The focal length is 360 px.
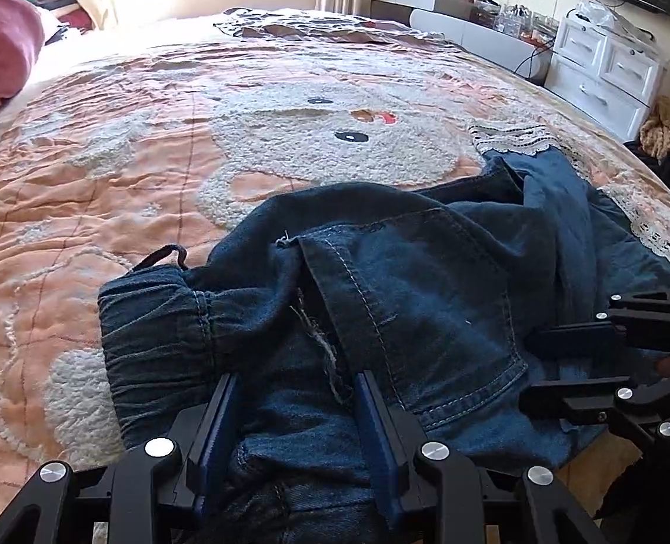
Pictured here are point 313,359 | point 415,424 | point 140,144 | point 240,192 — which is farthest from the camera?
point 140,144

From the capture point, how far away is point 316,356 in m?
0.12

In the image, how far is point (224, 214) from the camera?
224 millimetres

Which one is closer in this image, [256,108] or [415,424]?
[415,424]

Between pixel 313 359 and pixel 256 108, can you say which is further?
pixel 256 108

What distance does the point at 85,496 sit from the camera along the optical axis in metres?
0.05

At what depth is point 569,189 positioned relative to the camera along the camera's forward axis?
0.26 meters

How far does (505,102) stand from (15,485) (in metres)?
0.72

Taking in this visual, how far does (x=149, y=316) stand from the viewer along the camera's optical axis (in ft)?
0.35

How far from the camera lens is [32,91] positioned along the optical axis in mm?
494

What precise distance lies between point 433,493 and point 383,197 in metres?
0.14

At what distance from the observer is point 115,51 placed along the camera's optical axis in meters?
0.71

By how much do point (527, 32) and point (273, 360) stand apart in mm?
2212

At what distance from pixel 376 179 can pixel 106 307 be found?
220 millimetres

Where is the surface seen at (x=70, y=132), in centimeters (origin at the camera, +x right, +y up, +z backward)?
(-30.9, 17.6, -32.6)

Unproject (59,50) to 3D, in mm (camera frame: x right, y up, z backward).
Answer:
(-1046, 921, -920)

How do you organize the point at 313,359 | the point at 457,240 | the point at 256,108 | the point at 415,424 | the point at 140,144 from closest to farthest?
the point at 415,424, the point at 313,359, the point at 457,240, the point at 140,144, the point at 256,108

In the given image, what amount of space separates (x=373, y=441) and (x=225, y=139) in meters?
0.29

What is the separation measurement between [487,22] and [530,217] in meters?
2.38

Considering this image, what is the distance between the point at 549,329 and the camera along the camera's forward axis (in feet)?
0.53

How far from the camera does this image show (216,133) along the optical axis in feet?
1.01

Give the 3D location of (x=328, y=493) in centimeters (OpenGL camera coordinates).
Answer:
(0.0, -6.3, -8.9)

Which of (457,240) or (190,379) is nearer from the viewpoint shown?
(190,379)
